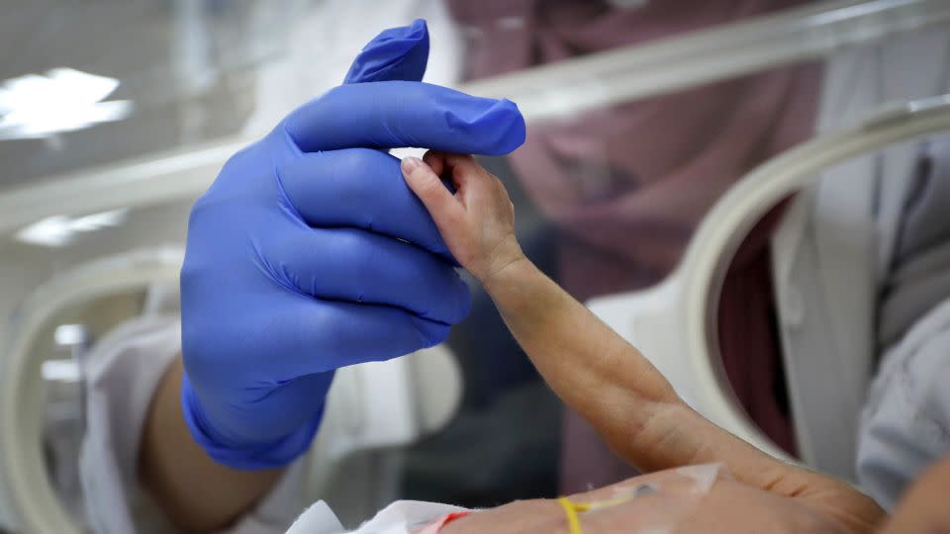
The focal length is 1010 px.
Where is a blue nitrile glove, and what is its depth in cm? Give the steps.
Location: (324, 254)
Edges: (209, 452), (427, 33)
Size in pixels = √((427 - 209)² + (452 - 33)²) = 472 px
Real size ≈ 16.0 cm
Depth = focal length · real size / size in pixels = 1010 · 16.0 / 472 = 34.2 cm
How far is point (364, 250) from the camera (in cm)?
33.2
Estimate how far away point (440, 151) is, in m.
0.327
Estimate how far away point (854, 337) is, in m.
0.455
